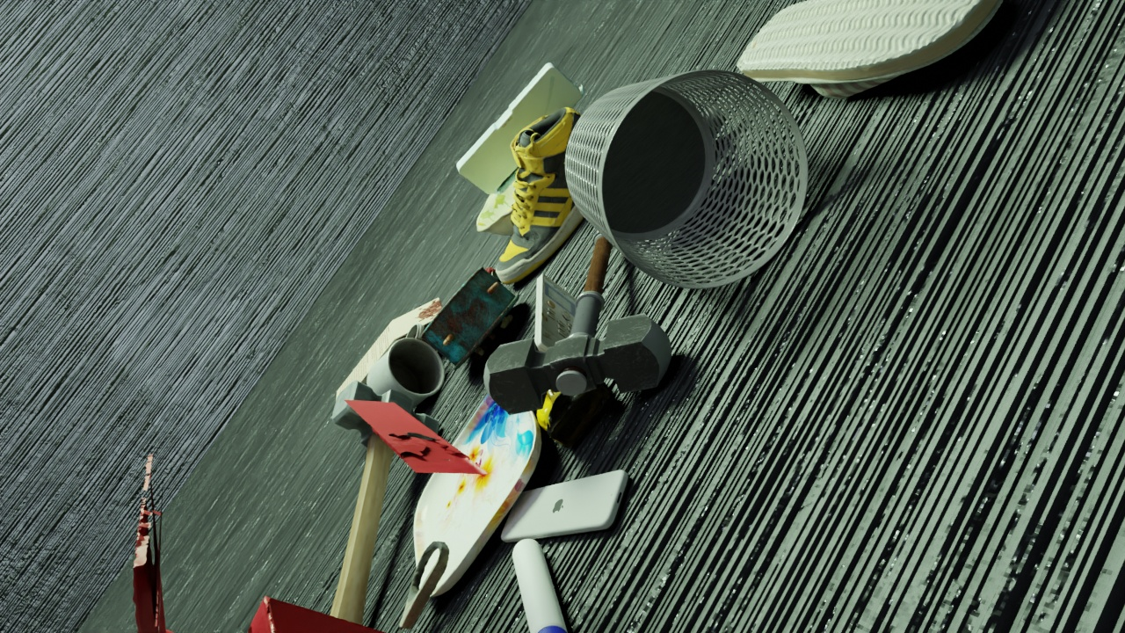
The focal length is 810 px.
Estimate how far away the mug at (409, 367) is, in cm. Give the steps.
Edge pixels: (427, 342), (379, 396)
Actual span ≈ 9.6 cm
Span in the image = √((427 − 379)² + (396 − 342)²) = 72 px
Distance from the camera = focal length × actual span ÷ span in the image = 810 × 9.6 ÷ 72 = 108.0 cm
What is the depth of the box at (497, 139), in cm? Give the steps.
Edge pixels: (567, 77), (472, 184)
Actual span ≈ 20.2 cm
Span in the image = √((567 − 472)² + (184 − 77)²) = 143 px
Distance from the camera = focal length × actual span ÷ span in the image = 810 × 20.2 ÷ 143 = 114.4 cm
